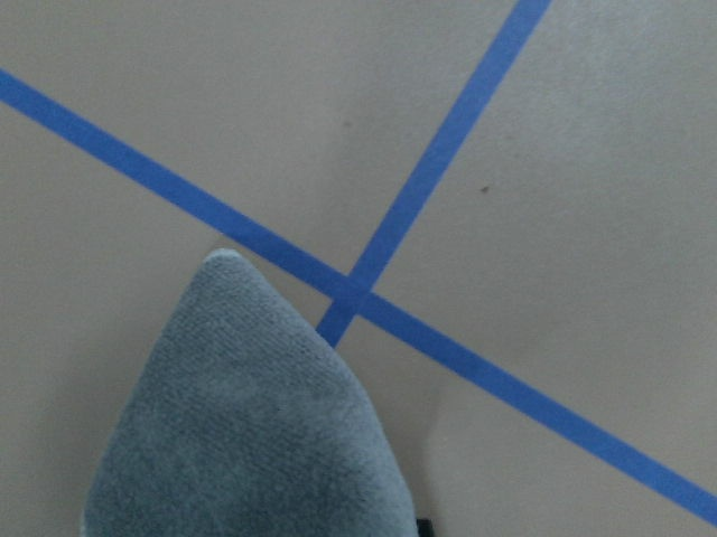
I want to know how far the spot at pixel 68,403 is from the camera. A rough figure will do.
200 mm
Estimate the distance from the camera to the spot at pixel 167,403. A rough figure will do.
170 mm
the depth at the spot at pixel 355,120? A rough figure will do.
185 mm
